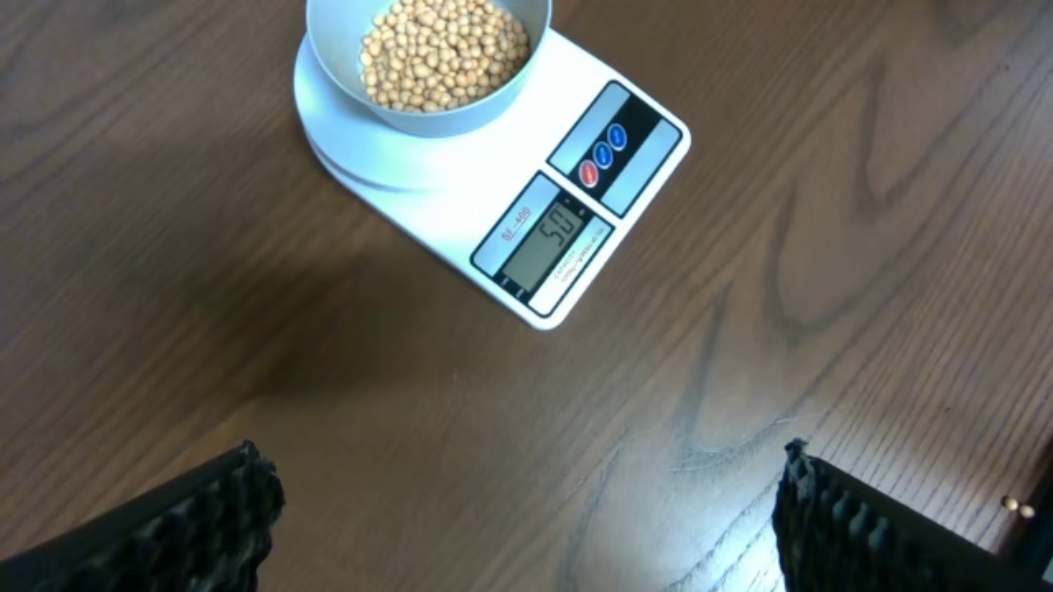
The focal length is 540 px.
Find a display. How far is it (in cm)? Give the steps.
Location: (550, 239)
Edges: (516, 281), (570, 213)
Apparent size = √((570 − 516)² + (281 − 213)²) = 87 px
Real size ≈ 5.0 cm
Depth = focal length × real size ÷ apparent size = 540 × 5.0 ÷ 87 = 31.0 cm
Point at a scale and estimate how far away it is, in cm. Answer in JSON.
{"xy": [520, 196], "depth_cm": 30.4}
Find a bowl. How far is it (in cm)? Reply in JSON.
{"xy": [338, 60], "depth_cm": 26.8}
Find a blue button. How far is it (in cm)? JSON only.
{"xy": [601, 153], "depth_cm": 31.2}
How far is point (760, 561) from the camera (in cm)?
28.6
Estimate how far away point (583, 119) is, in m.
0.31
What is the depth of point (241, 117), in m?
0.34
